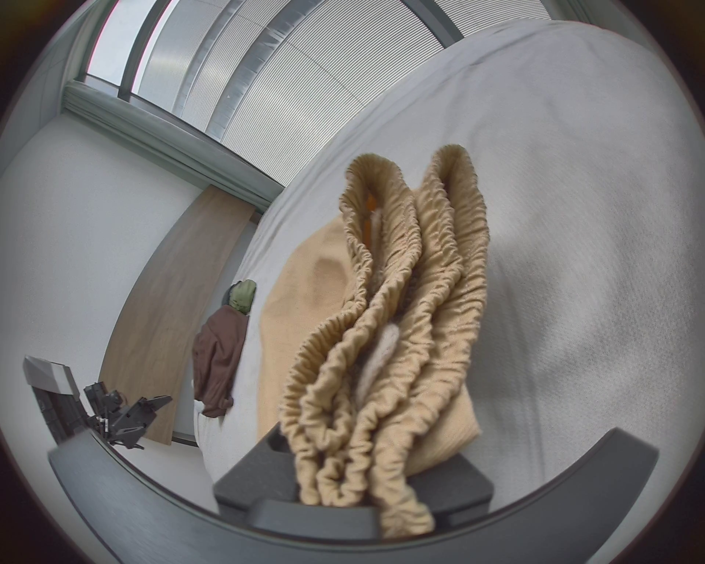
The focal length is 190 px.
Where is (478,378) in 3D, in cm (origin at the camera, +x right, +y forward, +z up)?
(6.5, 8.0, -4.9)

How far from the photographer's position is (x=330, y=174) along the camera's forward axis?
435mm

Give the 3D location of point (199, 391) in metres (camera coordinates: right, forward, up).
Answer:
(-0.406, 0.378, -0.293)

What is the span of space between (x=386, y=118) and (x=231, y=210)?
1.199 metres

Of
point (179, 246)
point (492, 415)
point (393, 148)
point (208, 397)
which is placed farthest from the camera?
point (179, 246)

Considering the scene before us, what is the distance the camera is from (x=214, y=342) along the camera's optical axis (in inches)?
16.43

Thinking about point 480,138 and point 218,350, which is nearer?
point 480,138

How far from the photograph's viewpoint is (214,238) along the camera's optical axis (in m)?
0.983

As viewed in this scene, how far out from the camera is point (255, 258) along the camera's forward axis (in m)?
0.650

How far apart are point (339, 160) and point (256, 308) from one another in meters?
0.432

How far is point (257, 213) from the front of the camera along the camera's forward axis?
4.230 feet

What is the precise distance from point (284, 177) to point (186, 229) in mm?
730

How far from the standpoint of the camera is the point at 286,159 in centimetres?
109.0

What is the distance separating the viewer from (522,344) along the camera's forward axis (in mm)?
70

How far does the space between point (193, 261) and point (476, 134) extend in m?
1.223

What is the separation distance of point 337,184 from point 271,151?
1.064 m

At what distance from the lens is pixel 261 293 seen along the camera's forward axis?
43.4cm

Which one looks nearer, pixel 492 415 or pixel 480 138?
pixel 492 415

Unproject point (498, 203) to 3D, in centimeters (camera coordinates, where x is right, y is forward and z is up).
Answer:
(10.0, 10.4, 5.4)

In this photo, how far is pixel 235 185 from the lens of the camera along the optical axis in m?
1.087

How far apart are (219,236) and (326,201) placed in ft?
3.344

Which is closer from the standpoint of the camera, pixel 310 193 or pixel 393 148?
pixel 393 148

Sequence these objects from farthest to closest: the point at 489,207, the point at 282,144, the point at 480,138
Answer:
the point at 282,144 → the point at 480,138 → the point at 489,207
